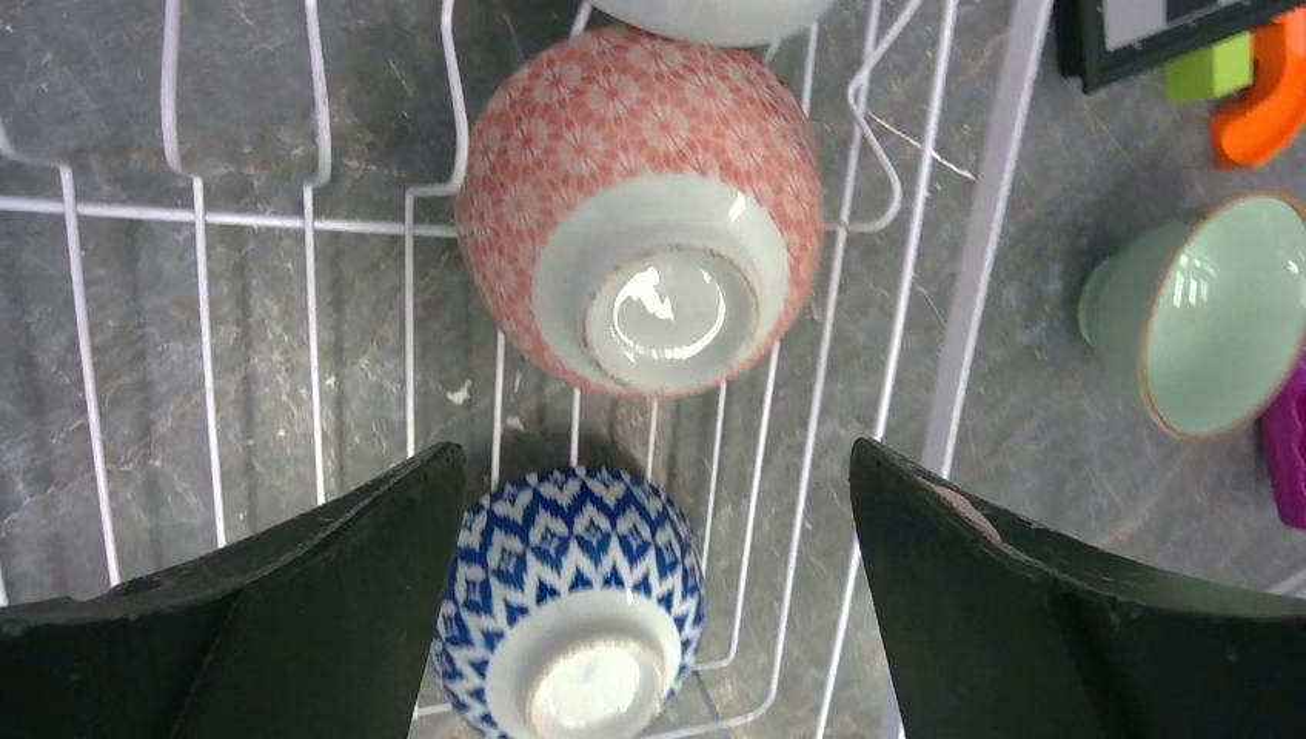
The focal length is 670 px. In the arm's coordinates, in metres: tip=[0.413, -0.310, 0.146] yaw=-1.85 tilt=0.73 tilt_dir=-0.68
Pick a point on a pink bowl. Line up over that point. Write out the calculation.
Pink bowl: at (636, 208)
Where the gripper would land: (600, 400)
Error right in the image ≈ 0.002 m
Error up in the image ≈ 0.054 m
Image right, in the arm's axes = (cos(yaw), sin(yaw)) = (cos(-1.85), sin(-1.85)) = (-0.276, -0.961)
Image up, in the arm's axes = (-sin(yaw), cos(yaw)) = (0.961, -0.276)
Move = error right × image right + error up × image up = 0.002 × (-0.276, -0.961) + 0.054 × (0.961, -0.276) = (0.051, -0.017) m
Goal = tip + move = (0.413, -0.310) + (0.051, -0.017) = (0.464, -0.327) m
Length of the move = √(0.051² + (-0.017)²) = 0.054 m
Lined up before moving (within 0.02 m)? 0.054 ≥ 0.02, so no
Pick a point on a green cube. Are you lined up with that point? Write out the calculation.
Green cube: at (1208, 73)
Where the gripper would land: (600, 400)
Error right in the image ≈ 0.319 m
Error up in the image ≈ 0.121 m
Image right, in the arm's axes = (cos(yaw), sin(yaw)) = (cos(-1.85), sin(-1.85)) = (-0.276, -0.961)
Image up, in the arm's axes = (-sin(yaw), cos(yaw)) = (0.961, -0.276)
Move = error right × image right + error up × image up = 0.319 × (-0.276, -0.961) + 0.121 × (0.961, -0.276) = (0.028, -0.340) m
Goal = tip + move = (0.413, -0.310) + (0.028, -0.340) = (0.441, -0.650) m
Length of the move = √(0.028² + (-0.340)²) = 0.341 m
Lined up (within 0.02 m)? 0.341 ≥ 0.02, so no
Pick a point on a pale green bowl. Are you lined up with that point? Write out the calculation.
Pale green bowl: at (1194, 299)
Where the gripper would land: (600, 400)
Error right in the image ≈ 0.326 m
Error up in the image ≈ 0.011 m
Image right, in the arm's axes = (cos(yaw), sin(yaw)) = (cos(-1.85), sin(-1.85)) = (-0.276, -0.961)
Image up, in the arm's axes = (-sin(yaw), cos(yaw)) = (0.961, -0.276)
Move = error right × image right + error up × image up = 0.326 × (-0.276, -0.961) + 0.011 × (0.961, -0.276) = (-0.079, -0.316) m
Goal = tip + move = (0.413, -0.310) + (-0.079, -0.316) = (0.334, -0.626) m
Length of the move = √((-0.079)² + (-0.316)²) = 0.326 m
Lined up (within 0.02 m)? 0.326 ≥ 0.02, so no
